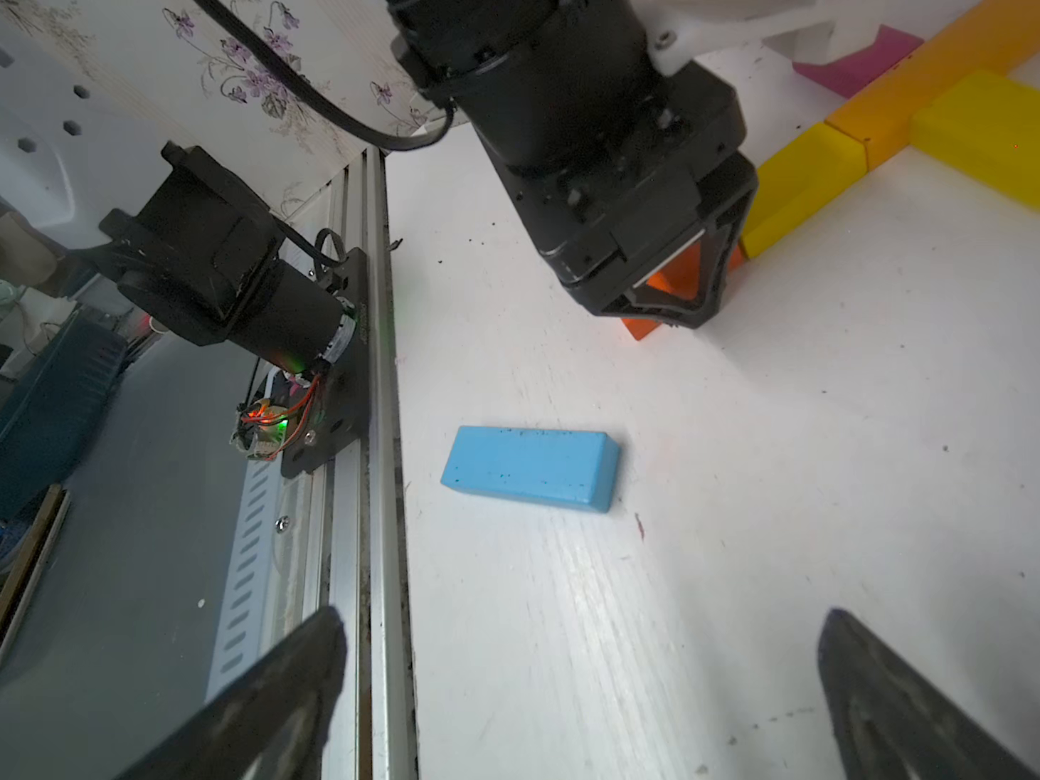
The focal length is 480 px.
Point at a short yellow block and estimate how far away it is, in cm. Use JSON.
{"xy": [1023, 140], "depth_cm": 16.9}
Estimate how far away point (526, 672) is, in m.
0.181
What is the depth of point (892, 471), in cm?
15.3
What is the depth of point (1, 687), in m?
0.394
